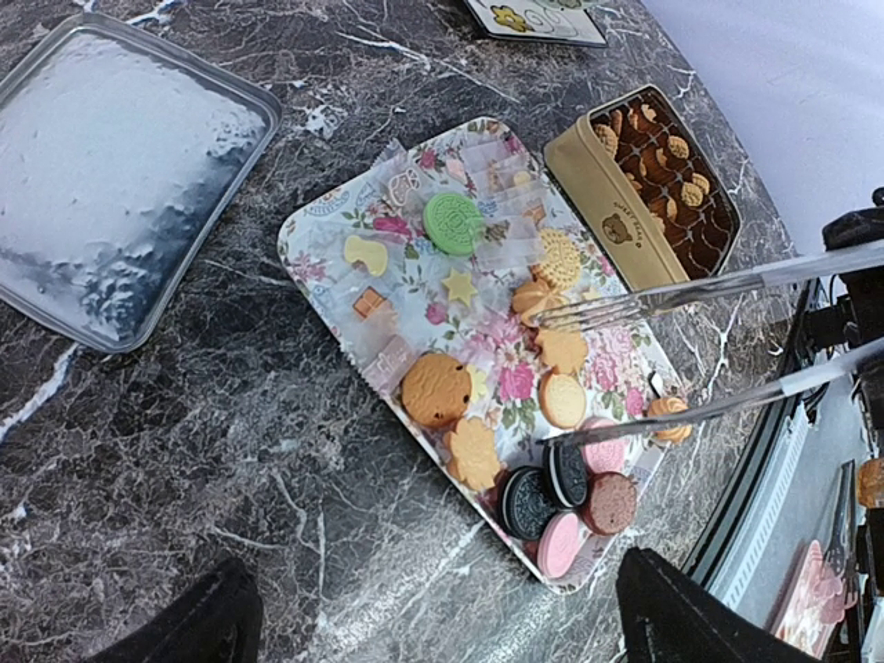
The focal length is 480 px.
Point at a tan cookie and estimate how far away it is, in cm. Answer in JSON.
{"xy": [437, 386], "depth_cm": 26.7}
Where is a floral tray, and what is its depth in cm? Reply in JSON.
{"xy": [484, 332], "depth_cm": 29.7}
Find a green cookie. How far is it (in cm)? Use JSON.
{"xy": [452, 217], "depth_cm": 29.9}
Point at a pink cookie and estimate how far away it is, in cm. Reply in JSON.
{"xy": [560, 544], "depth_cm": 27.0}
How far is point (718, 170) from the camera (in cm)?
55.7
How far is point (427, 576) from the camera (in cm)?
24.9
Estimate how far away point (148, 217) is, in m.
0.221
